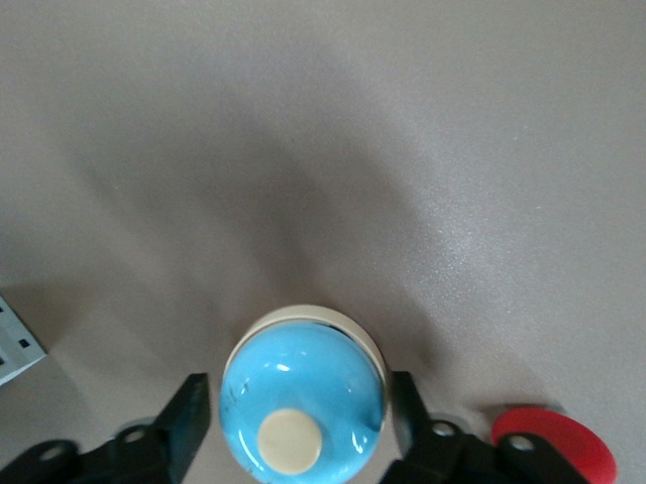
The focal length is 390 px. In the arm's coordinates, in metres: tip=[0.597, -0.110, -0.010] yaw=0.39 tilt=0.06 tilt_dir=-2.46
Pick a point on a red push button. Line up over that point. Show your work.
Red push button: pixel (573, 441)
Where the gripper would land: (299, 385)
Gap right in the image ≈ 0.097 m
Gap up in the image ≈ -0.005 m
Image right, in the arm's axes = (cos(yaw), sin(yaw)) = (cos(0.39), sin(0.39)) = (0.925, 0.380)
Image up, in the arm's axes = (-sin(yaw), cos(yaw)) = (-0.380, 0.925)
Move = gap right × image right + gap up × image up = 0.097 × (0.925, 0.380) + (-0.005) × (-0.380, 0.925) = (0.092, 0.032) m
Goal = tip + move = (0.597, -0.110) + (0.092, 0.032) = (0.689, -0.078) m
Length of the move = √(0.092² + 0.032²) = 0.097 m
Lined up before moving (within 0.02 m)? 0.097 ≥ 0.02, so no
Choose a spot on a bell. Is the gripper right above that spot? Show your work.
Bell: pixel (303, 388)
Where the gripper would land: (299, 385)
Gap right in the image ≈ 0.006 m
Gap up in the image ≈ 0.020 m
Image right, in the arm's axes = (cos(yaw), sin(yaw)) = (cos(0.39), sin(0.39)) = (0.925, 0.380)
Image up, in the arm's axes = (-sin(yaw), cos(yaw)) = (-0.380, 0.925)
Move = gap right × image right + gap up × image up = 0.006 × (0.925, 0.380) + 0.020 × (-0.380, 0.925) = (-0.002, 0.021) m
Goal = tip + move = (0.597, -0.110) + (-0.002, 0.021) = (0.595, -0.089) m
Length of the move = √((-0.002)² + 0.021²) = 0.021 m
Lined up (within 0.02 m)? 0.021 ≥ 0.02, so no
